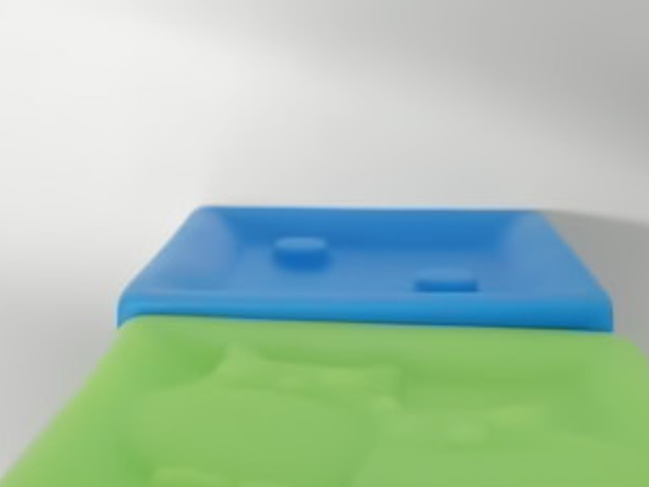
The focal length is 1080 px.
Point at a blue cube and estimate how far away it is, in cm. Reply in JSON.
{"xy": [433, 266], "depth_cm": 13.7}
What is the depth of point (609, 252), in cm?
16.6
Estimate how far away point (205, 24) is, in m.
0.157
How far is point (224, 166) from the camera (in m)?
0.163
